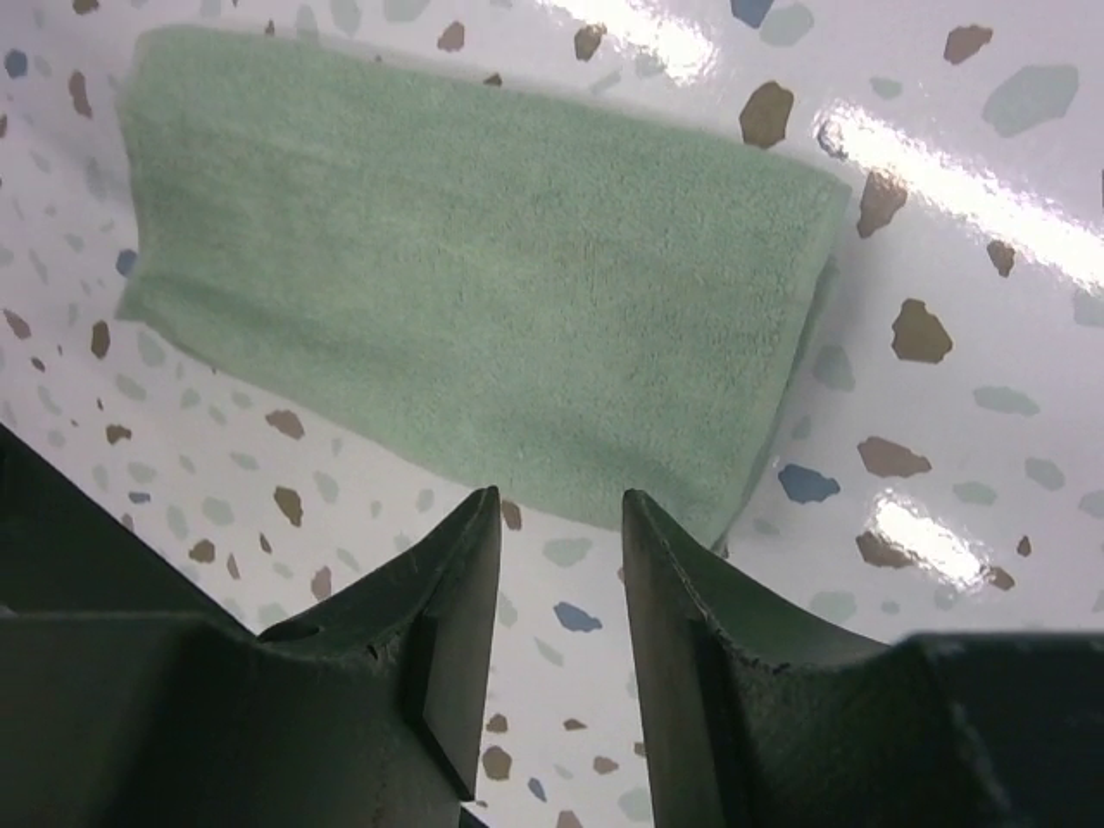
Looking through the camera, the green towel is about 22.5 cm away.
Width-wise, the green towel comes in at 13.8 cm.
